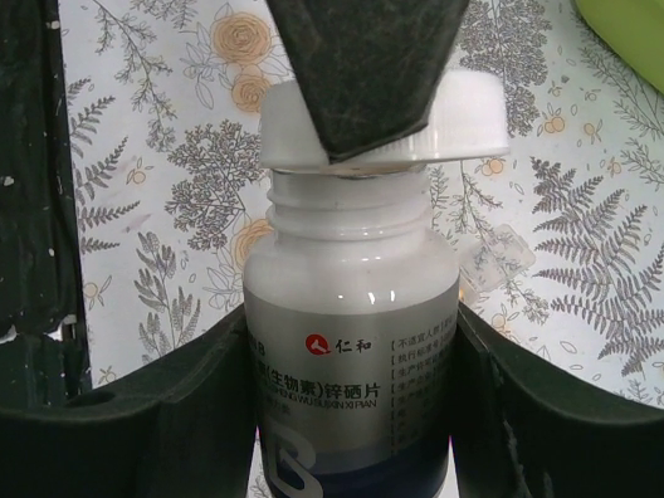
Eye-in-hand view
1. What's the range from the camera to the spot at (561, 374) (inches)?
3.4 inches
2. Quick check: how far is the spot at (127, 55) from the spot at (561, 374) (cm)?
33.0 centimeters
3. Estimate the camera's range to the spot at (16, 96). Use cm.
31.7 centimeters
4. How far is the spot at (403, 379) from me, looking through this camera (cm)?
10.1 centimeters
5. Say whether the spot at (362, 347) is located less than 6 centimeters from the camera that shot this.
No
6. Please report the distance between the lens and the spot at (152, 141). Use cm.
31.5 centimeters
